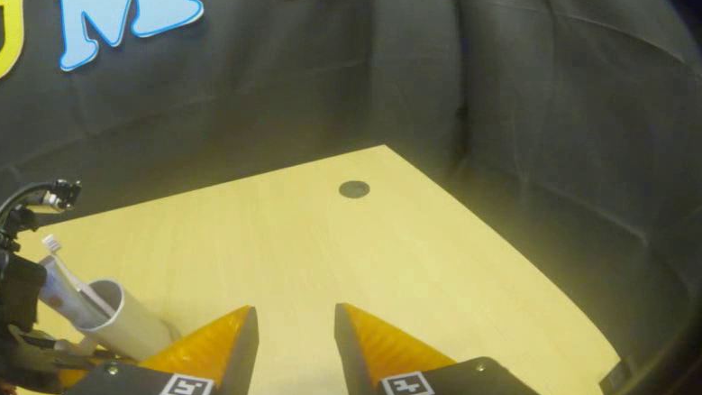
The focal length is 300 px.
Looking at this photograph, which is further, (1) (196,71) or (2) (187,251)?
(1) (196,71)

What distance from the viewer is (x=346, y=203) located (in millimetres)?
480

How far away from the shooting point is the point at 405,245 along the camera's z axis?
0.387m

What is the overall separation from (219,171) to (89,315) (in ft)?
1.518

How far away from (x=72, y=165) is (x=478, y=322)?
817 millimetres

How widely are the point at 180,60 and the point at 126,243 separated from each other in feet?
1.310

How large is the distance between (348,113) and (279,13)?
277mm

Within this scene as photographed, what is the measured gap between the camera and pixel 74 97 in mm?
360

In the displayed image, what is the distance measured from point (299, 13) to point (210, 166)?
40.6 centimetres

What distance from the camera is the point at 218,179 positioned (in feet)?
1.910

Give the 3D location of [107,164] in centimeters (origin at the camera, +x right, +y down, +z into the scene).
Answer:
(-52.6, -7.6, 46.8)

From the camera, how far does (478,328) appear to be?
26.6 cm

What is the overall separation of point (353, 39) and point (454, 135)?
1.164ft

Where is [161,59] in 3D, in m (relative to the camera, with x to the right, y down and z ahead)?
(-0.347, -0.297, 0.405)

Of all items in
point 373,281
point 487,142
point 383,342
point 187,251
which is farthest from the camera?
point 487,142

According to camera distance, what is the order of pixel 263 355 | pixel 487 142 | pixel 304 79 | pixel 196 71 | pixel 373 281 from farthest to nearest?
pixel 487 142, pixel 304 79, pixel 196 71, pixel 373 281, pixel 263 355

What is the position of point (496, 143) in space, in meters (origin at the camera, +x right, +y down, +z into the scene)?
(0.323, -0.125, 0.569)

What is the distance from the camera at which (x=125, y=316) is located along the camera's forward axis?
7.06 inches

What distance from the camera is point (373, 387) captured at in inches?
3.05

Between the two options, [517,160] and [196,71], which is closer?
[196,71]

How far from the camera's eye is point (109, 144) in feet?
1.474

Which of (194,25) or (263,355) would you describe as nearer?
(263,355)

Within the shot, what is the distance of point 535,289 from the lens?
29.5cm
